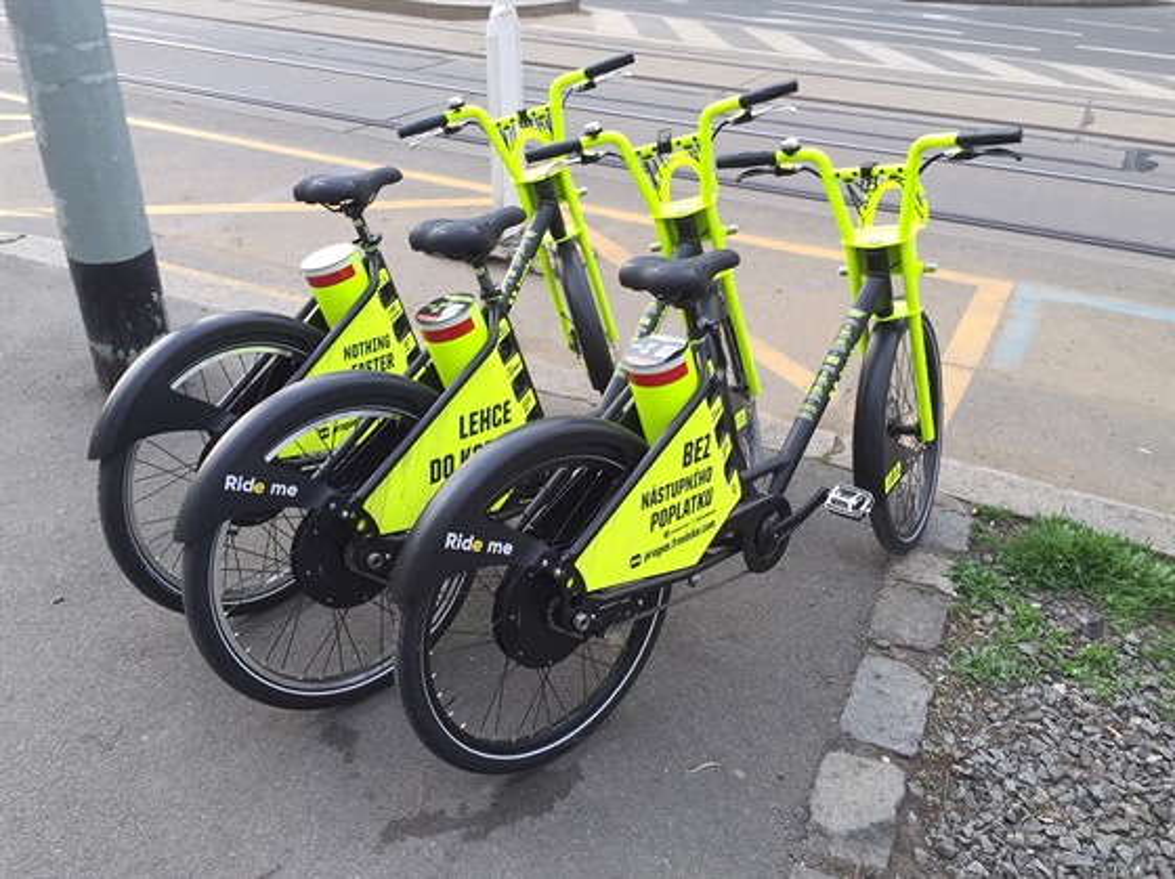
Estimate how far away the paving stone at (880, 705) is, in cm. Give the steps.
Edges: (903, 663), (875, 747)
Physical size ≈ 24.6 cm
Size in the image = √((903 − 875)² + (747 − 663)²) = 89 px
Focal length ≈ 1050 px
Distance = focal length × physical size ÷ size in the image = 1050 × 24.6 ÷ 89 = 290.2 cm
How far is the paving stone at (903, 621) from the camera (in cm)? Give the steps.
Edges: (873, 610), (944, 626)
Physical size ≈ 23.1 cm
Size in the image = √((944 − 873)² + (626 − 610)²) = 73 px
Distance = focal length × physical size ÷ size in the image = 1050 × 23.1 ÷ 73 = 332.3 cm
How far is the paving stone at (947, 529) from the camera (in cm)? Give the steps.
Edges: (957, 502), (941, 552)
Physical size ≈ 18.9 cm
Size in the image = √((957 − 941)² + (552 − 502)²) = 52 px
Distance = focal length × physical size ÷ size in the image = 1050 × 18.9 ÷ 52 = 381.6 cm
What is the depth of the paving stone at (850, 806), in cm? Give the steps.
Edges: (868, 757), (843, 865)
Physical size ≈ 27.2 cm
Size in the image = √((868 − 843)² + (865 − 757)²) = 111 px
Distance = focal length × physical size ÷ size in the image = 1050 × 27.2 ÷ 111 = 257.3 cm
